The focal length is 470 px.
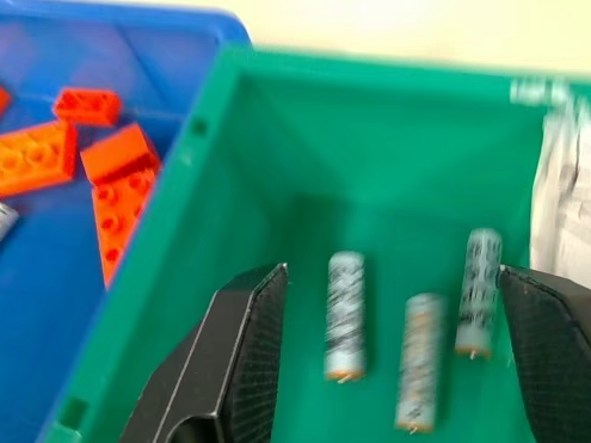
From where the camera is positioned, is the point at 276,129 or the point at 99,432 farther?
the point at 276,129

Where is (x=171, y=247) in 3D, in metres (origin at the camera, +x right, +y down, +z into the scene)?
(-0.038, 0.008, 0.149)

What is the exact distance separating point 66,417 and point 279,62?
129 millimetres

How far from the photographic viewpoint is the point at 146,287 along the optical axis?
0.457ft

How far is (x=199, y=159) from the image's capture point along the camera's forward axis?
0.16 m

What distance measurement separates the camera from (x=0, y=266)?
255mm

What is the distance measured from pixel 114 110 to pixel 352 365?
200 millimetres

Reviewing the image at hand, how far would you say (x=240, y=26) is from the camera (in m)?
0.21

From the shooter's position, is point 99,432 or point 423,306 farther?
point 423,306

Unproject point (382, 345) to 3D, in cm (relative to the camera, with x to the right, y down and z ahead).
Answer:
(3.6, 5.1, 19.1)

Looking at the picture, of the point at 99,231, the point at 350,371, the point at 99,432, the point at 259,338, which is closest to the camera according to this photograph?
the point at 259,338

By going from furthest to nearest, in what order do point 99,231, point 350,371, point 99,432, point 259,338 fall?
point 99,231 > point 350,371 > point 99,432 > point 259,338

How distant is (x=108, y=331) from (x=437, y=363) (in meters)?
0.12

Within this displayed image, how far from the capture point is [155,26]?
0.21 m

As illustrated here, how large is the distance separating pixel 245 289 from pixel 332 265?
124 mm

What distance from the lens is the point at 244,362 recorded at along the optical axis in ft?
0.22

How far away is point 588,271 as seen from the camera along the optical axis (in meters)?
0.12

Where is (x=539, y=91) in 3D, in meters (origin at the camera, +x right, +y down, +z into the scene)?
(0.073, -0.039, 0.138)

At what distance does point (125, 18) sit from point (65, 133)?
8.5 cm

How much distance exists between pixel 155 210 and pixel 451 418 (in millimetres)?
133

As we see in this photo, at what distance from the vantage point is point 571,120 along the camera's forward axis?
13.3cm

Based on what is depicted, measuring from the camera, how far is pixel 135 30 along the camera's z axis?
0.731 feet

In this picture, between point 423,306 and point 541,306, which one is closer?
point 541,306
